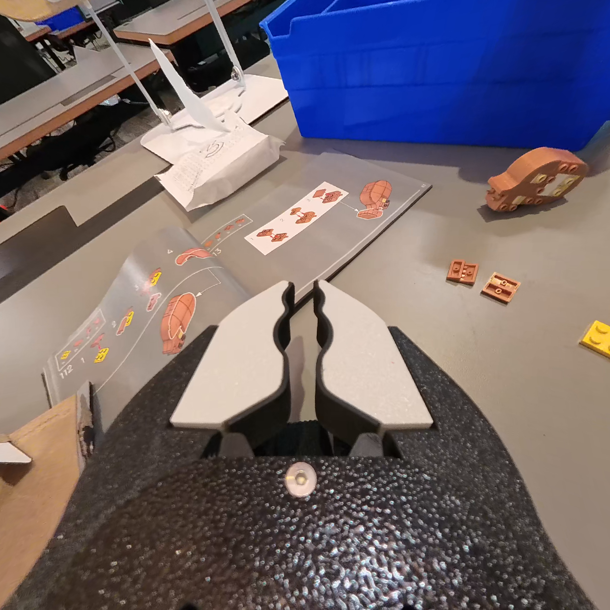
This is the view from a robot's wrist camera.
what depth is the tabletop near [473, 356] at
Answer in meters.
0.15 m.
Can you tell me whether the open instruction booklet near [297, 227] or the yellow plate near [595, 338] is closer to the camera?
The yellow plate.
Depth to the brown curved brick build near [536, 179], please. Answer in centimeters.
17 cm.
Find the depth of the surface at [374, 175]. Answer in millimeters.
248 mm.
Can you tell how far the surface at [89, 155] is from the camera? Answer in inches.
66 in.
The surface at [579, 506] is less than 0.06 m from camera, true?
No.
